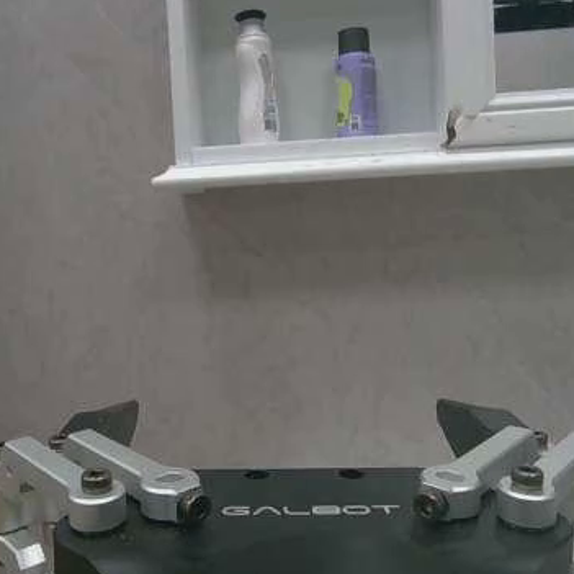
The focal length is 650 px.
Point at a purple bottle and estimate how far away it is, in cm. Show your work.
Pixel: (355, 82)
Endpoints: (336, 82), (377, 81)
Size in the image = √((377 - 336)² + (82 - 81)²) = 41 px
Actual size ≈ 3.4 cm
Depth = focal length · actual size / size in the image = 650 · 3.4 / 41 = 53.9 cm
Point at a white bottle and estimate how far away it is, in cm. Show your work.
Pixel: (254, 79)
Endpoints: (254, 8), (259, 142)
Size in the image = √((259 - 254)² + (142 - 8)²) = 134 px
Actual size ≈ 11.6 cm
Depth = focal length · actual size / size in the image = 650 · 11.6 / 134 = 56.3 cm
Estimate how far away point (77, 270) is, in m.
0.641
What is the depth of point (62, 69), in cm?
62.7
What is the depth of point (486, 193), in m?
0.586
